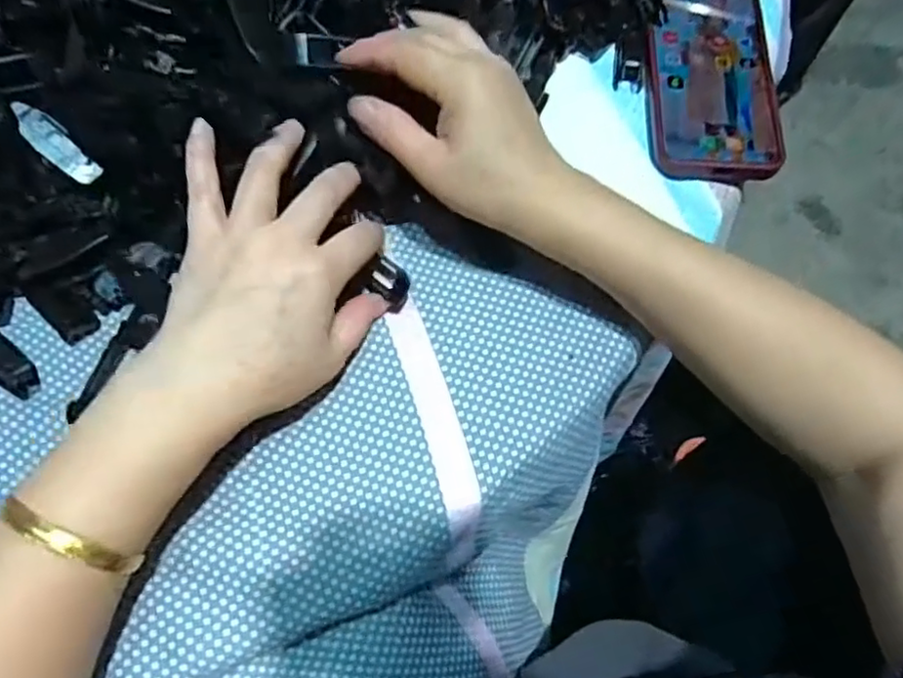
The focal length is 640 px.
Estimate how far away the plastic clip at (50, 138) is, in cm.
31.2
